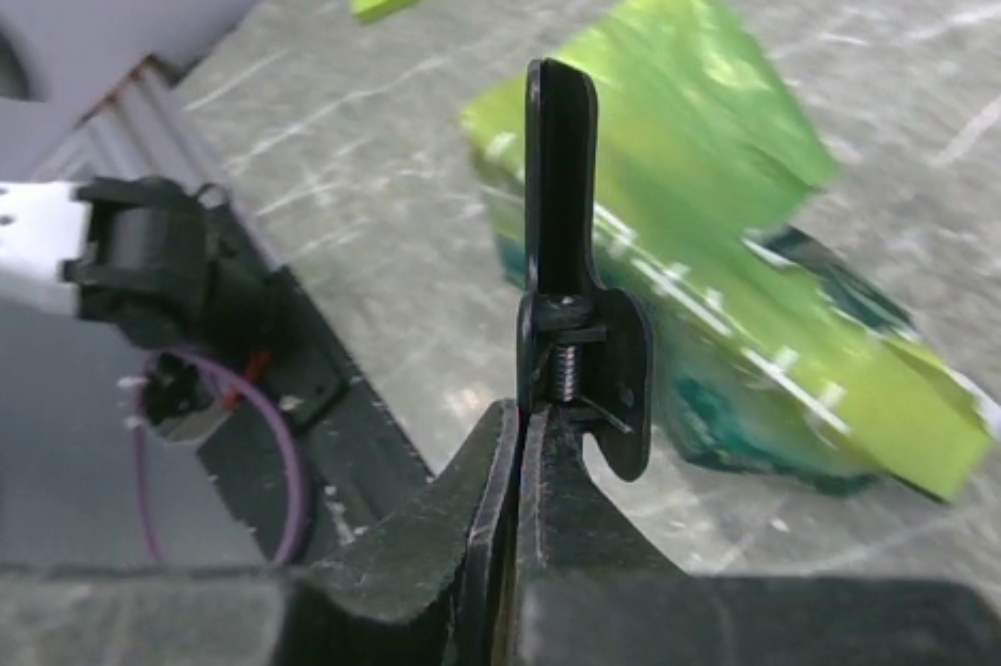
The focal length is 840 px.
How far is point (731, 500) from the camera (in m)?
0.446
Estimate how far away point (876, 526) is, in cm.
41.8
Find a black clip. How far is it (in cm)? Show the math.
Location: (585, 349)
Opposite edges: (584, 73), (584, 427)
Apparent size = 427 - 73 = 354 px
Actual size ≈ 6.1 cm
Distance from the camera = focal length × actual size / apparent size = 840 × 6.1 / 354 = 14.5 cm
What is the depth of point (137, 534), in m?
0.570
